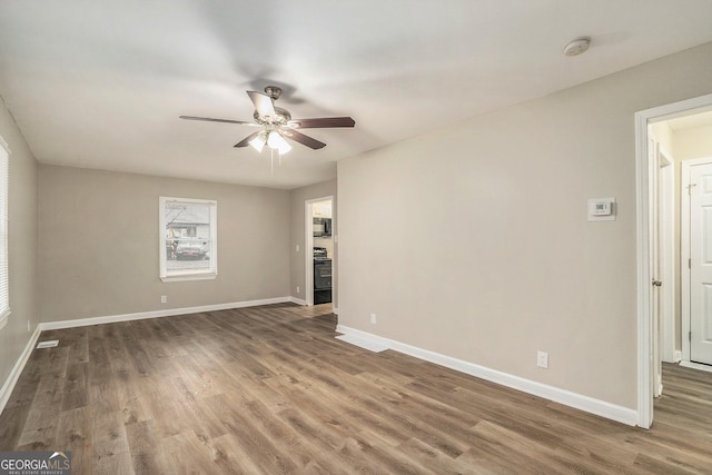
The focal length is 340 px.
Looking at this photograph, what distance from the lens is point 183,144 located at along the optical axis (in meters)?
3.97

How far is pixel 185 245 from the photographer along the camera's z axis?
623 centimetres

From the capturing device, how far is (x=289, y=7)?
1705mm

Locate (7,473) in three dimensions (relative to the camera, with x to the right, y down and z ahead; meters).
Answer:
(-1.91, 1.29, 1.83)

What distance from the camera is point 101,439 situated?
85.8 inches

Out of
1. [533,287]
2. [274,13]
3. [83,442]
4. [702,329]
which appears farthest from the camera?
[702,329]

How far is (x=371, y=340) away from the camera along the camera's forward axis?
429 centimetres

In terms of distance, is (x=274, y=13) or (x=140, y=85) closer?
(x=274, y=13)

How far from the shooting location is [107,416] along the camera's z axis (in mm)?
2479

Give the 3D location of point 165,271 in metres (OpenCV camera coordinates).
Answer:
(-3.38, 0.61, 5.94)

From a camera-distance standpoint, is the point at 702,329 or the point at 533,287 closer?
the point at 533,287

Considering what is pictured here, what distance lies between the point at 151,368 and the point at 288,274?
4.11 meters

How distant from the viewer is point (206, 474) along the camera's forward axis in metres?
1.84

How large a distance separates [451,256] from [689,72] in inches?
83.1

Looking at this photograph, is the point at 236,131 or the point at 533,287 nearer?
the point at 533,287

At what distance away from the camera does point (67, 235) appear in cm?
512

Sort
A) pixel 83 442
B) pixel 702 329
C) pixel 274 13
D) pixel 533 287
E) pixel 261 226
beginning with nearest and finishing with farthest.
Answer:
pixel 274 13 → pixel 83 442 → pixel 533 287 → pixel 702 329 → pixel 261 226

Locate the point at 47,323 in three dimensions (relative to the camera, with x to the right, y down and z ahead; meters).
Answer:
(-4.58, 1.27, 4.97)

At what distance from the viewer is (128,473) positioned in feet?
6.11

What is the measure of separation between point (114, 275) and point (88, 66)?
14.0 feet

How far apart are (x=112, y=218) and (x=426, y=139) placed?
514 centimetres

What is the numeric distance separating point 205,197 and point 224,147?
2.56 metres

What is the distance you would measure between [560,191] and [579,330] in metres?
1.08
